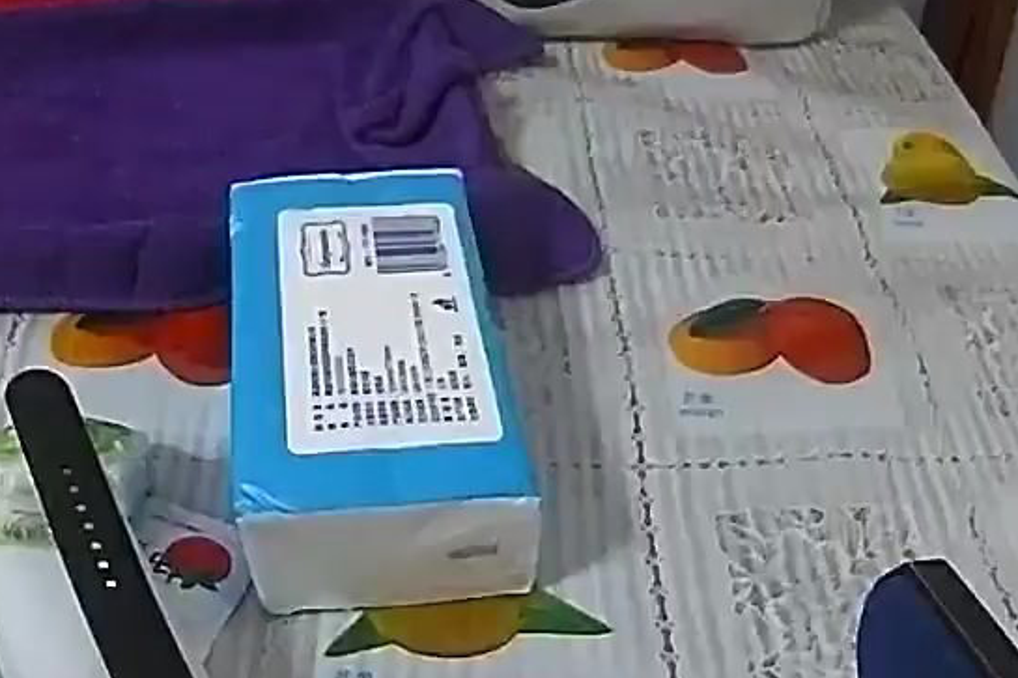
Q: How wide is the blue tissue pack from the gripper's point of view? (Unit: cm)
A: 9 centimeters
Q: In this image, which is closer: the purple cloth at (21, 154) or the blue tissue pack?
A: the blue tissue pack
